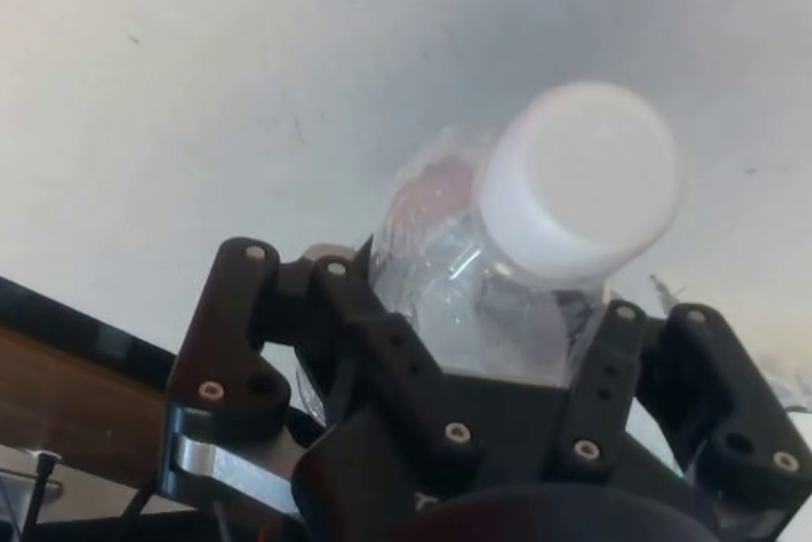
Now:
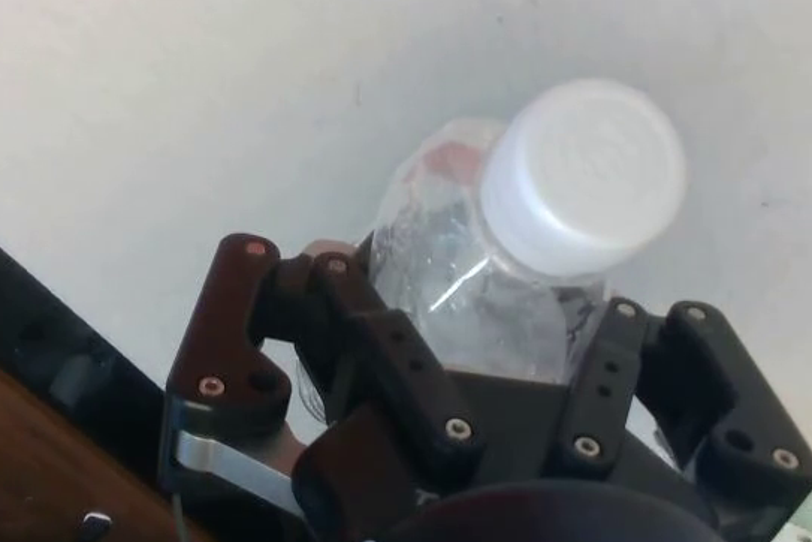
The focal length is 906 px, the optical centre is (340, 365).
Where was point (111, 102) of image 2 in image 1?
[59, 157]
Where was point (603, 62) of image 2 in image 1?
[546, 67]
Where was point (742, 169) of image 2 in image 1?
[721, 139]
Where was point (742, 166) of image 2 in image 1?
[720, 137]
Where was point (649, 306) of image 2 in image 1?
[650, 257]
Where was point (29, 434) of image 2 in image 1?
[90, 389]
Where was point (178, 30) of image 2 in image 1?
[101, 93]
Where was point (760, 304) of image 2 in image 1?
[766, 244]
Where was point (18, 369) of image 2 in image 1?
[62, 339]
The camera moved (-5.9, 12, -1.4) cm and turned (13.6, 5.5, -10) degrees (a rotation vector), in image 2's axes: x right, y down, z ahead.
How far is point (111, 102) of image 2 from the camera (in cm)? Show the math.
Match in image 1: (59, 157)
Lens distortion: small
With the camera's turn undone = (59, 157) rotated by (-13.6, -5.5, 10) degrees = (-6, 319)
Shift in y = 319 − 102 = 217 px
Pixels from centre = 319 − 365 = -46 px
Depth = (focal length × move down − pixels from centre × move ahead) ÷ shift = (906 × 12 − (-46) × (-1.4)) ÷ 217 = (10872 − 64.4) ÷ 217 = 10807.6 ÷ 217 = 49.8 cm
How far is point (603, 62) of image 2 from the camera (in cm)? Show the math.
Match in image 1: (546, 67)
Lens distortion: small
With the camera's turn undone = (546, 67) rotated by (-13.6, -5.5, 10) degrees = (477, 324)
Shift in y = 324 − 62 = 262 px
Pixels from centre = 324 − 365 = -41 px
Depth = (focal length × move down − pixels from centre × move ahead) ÷ shift = (906 × 12 − (-41) × (-1.4)) ÷ 262 = (10872 − 57.4) ÷ 262 = 10814.6 ÷ 262 = 41.3 cm
